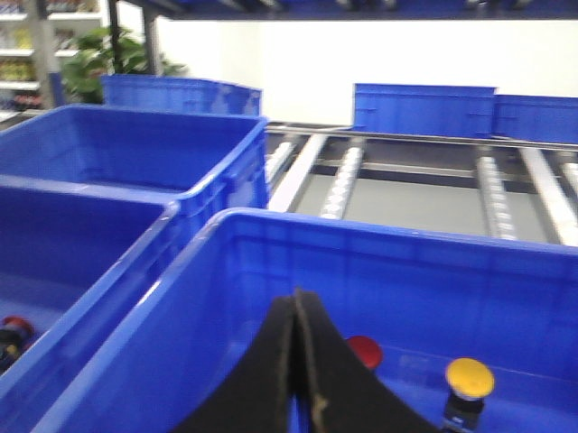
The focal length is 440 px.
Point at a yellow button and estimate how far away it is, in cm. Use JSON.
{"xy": [468, 376], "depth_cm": 39.8}
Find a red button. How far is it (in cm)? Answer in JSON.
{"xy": [368, 351], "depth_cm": 42.5}
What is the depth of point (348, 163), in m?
1.041
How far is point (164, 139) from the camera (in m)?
0.858
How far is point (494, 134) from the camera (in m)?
1.730
